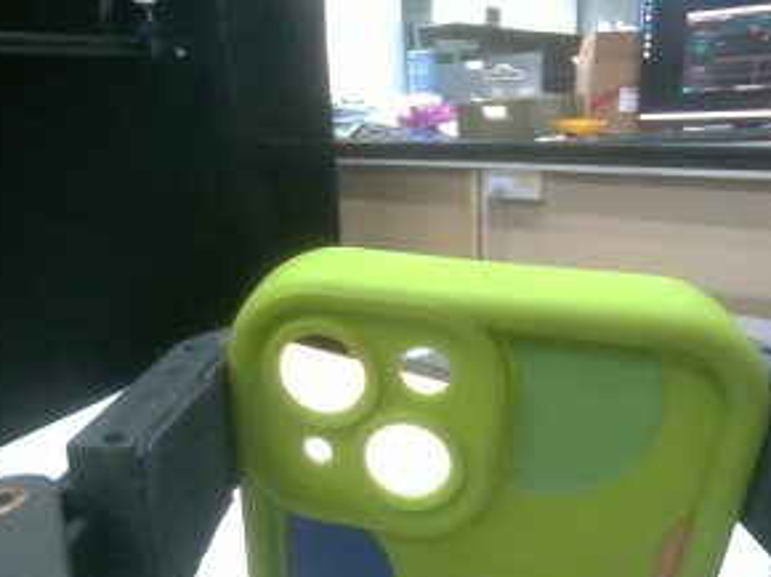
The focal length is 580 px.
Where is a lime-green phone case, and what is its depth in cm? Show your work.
Position in the image: (501, 413)
Edge pixels: (237, 442), (759, 442)
Size in pixels = 759 − 237 = 522 px
Real size ≈ 7.6 cm
Depth = focal length × real size ÷ size in pixels = 580 × 7.6 ÷ 522 = 8.4 cm
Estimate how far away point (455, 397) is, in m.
0.082
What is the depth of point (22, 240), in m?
1.071
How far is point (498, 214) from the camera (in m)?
1.740
